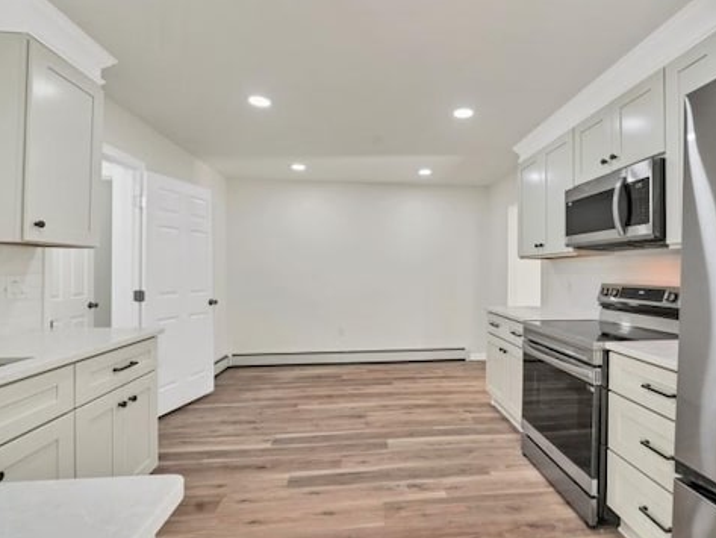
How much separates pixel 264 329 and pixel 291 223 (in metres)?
1.43

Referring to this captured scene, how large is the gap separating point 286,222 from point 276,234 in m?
0.21

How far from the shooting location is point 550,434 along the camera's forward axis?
2236 mm

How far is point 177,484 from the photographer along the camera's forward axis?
0.76 m

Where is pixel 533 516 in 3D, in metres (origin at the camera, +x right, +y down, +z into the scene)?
(0.92, 1.28, 1.96)

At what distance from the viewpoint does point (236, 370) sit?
519cm

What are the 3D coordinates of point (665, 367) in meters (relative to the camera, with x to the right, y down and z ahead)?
(1.18, 0.38, 1.38)

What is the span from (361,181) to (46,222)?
12.0 feet

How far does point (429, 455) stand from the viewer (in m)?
2.68

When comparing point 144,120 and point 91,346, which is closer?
point 91,346

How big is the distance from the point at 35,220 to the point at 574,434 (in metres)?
2.86

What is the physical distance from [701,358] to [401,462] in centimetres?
203

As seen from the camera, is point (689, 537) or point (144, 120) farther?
point (144, 120)

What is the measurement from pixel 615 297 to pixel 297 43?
242 centimetres

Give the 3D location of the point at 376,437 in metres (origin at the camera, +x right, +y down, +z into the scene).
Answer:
(0.16, 1.27, 3.01)

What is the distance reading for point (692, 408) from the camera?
998 mm

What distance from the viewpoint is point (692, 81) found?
165 cm

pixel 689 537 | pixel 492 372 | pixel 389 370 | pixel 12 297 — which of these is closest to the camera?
pixel 689 537

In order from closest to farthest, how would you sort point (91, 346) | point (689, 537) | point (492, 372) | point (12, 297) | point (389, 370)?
point (689, 537)
point (91, 346)
point (12, 297)
point (492, 372)
point (389, 370)

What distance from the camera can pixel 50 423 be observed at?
5.46ft

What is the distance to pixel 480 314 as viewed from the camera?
5.40 m

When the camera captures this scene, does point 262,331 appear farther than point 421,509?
Yes

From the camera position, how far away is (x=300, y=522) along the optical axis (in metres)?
2.06
